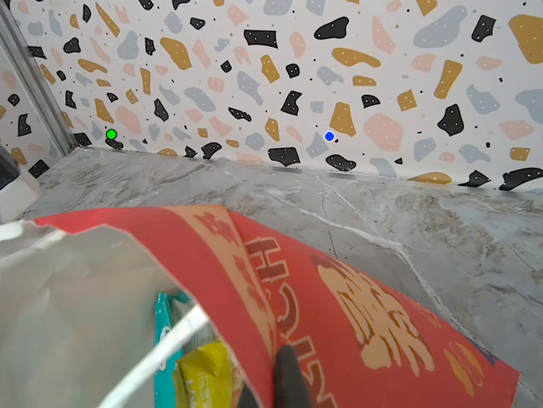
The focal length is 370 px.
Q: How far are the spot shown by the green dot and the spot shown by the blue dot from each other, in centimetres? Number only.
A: 48.1
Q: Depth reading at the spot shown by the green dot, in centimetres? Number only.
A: 77.9
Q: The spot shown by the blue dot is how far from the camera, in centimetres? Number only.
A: 58.0
